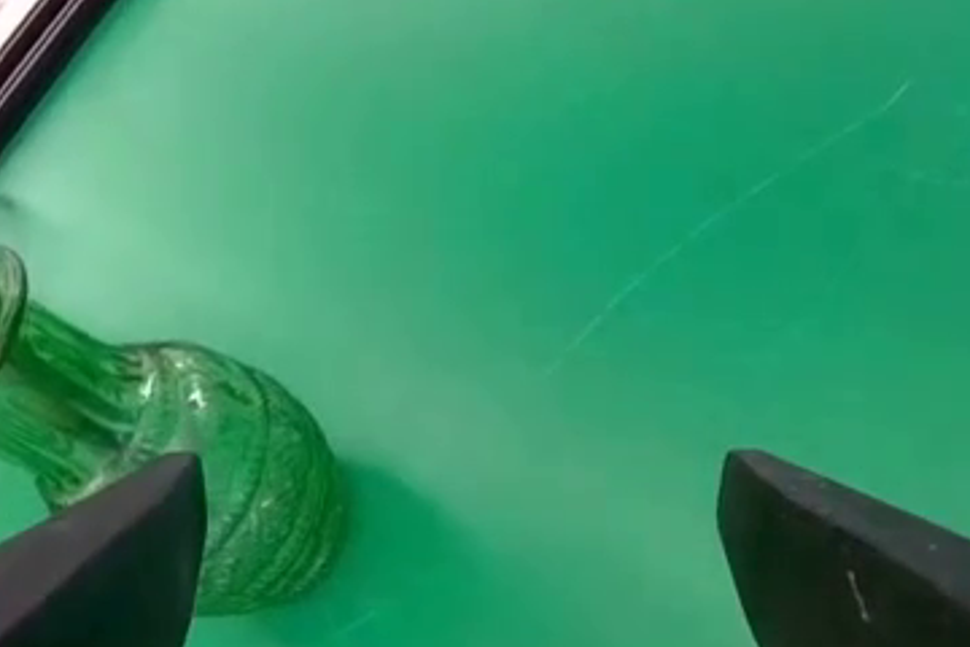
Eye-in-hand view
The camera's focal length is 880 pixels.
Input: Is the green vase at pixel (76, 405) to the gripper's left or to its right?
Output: Left, that's it.
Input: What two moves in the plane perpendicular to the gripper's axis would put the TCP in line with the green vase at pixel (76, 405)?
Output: Go 85 millimetres left and 33 millimetres down.
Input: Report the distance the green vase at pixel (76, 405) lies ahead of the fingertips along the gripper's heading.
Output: Approximately 95 millimetres.
